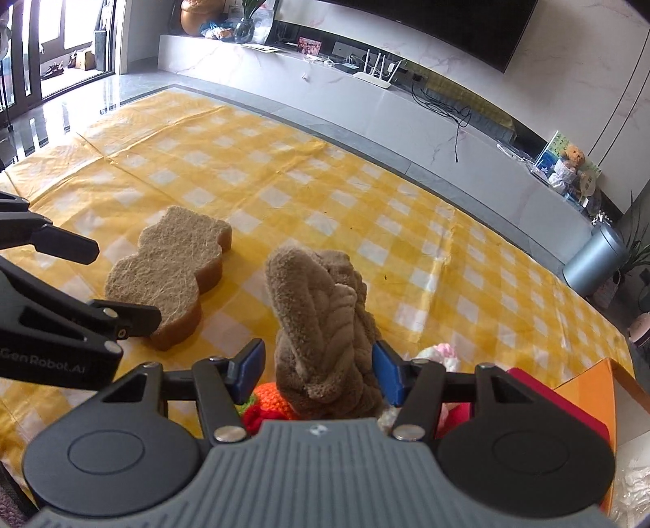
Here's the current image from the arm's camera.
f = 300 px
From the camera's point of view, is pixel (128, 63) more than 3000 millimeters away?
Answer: No
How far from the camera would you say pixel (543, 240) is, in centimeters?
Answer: Roughly 140.0 centimeters
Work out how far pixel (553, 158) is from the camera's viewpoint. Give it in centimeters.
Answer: Roughly 127.3 centimeters
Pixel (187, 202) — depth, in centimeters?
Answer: Roughly 30.2 centimeters
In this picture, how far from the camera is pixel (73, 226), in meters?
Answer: Roughly 0.239 meters
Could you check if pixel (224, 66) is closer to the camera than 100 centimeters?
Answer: No
